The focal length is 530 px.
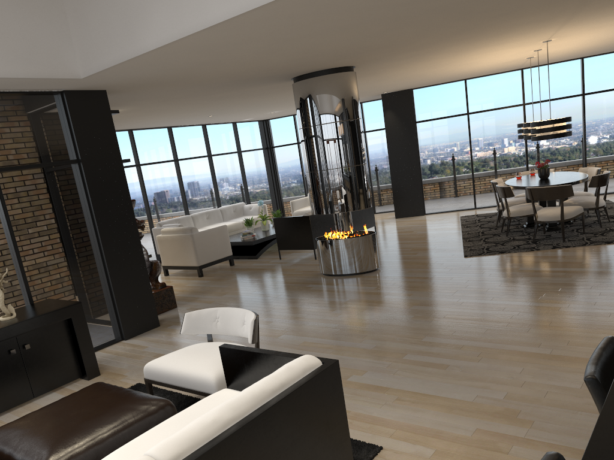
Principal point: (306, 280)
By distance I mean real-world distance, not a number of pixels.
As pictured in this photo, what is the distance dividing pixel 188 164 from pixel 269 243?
321 cm

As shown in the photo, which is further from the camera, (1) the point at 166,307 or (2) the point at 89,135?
(1) the point at 166,307

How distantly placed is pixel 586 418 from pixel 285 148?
11.6 meters

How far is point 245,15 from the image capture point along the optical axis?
3712 millimetres

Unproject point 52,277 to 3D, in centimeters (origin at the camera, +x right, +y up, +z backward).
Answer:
(-262, 3, -546)

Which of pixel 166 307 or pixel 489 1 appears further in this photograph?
pixel 166 307

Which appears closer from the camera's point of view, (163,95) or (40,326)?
(40,326)

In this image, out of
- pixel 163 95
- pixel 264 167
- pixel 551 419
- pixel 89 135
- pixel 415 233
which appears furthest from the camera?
pixel 264 167

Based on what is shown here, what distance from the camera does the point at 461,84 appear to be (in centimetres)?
1109

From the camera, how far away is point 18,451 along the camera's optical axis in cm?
281

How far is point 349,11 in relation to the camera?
404 cm

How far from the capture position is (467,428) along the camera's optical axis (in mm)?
3182

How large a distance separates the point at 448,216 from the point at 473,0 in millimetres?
7149

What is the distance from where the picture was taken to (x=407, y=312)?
5.48m

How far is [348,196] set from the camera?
7120 millimetres

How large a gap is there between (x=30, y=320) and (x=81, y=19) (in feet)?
8.88

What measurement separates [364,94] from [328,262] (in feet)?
16.9

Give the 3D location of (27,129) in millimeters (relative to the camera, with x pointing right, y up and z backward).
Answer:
(-2757, 1499, -5228)

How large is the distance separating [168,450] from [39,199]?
4323 mm

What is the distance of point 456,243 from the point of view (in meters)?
8.44

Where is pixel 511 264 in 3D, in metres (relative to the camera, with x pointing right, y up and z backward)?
(2.59, 0.21, -6.68)

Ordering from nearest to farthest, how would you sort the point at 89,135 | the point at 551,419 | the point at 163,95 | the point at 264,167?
the point at 551,419, the point at 89,135, the point at 163,95, the point at 264,167

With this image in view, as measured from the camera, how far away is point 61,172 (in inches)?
217
